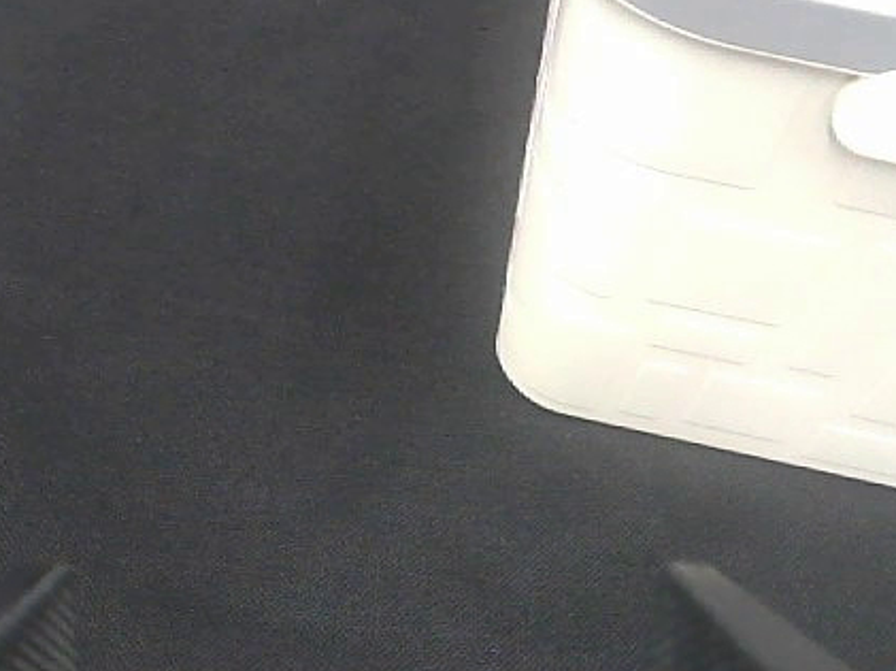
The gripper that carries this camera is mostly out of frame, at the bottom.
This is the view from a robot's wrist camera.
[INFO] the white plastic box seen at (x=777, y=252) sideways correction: right by 5.4 inches
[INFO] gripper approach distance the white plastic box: 8.9 inches
